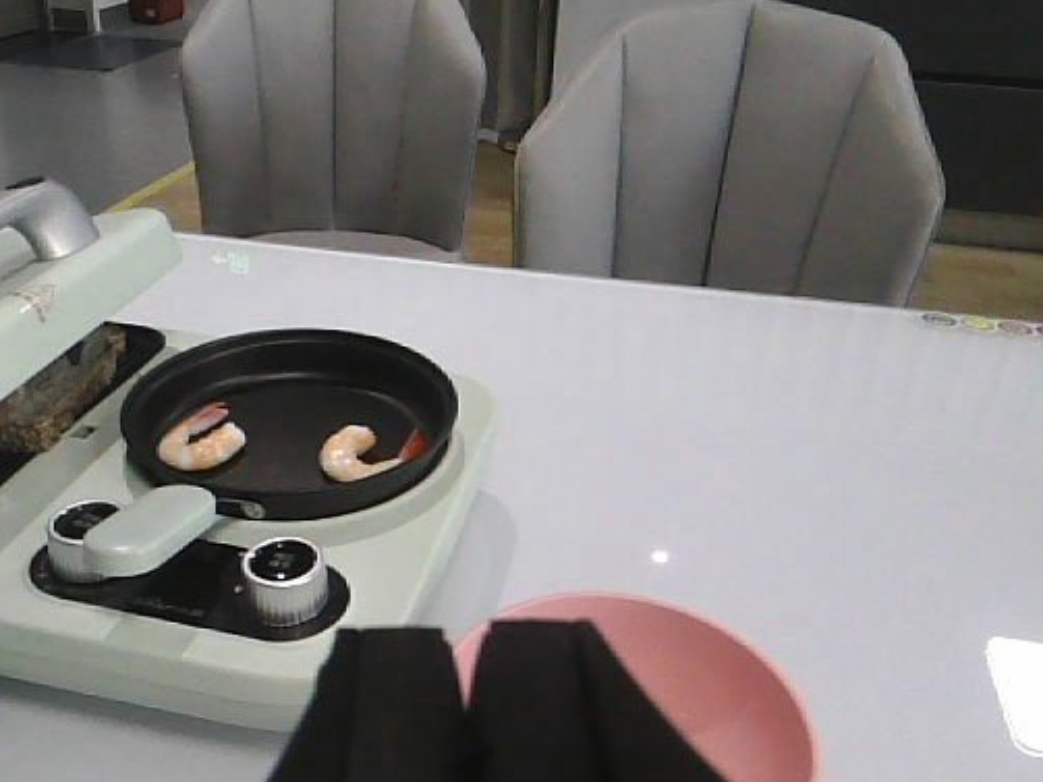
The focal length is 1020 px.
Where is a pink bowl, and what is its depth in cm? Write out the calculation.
Position in the image: (708, 683)
Edge pixels: (569, 594), (813, 771)
Size in pixels = √((813 - 569)² + (771 - 594)²) = 301 px
Physical size ≈ 10.8 cm
Depth = focal length × physical size / size in pixels = 1020 × 10.8 / 301 = 36.6 cm
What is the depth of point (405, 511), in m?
0.458
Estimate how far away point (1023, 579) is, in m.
0.529
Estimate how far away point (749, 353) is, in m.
0.747
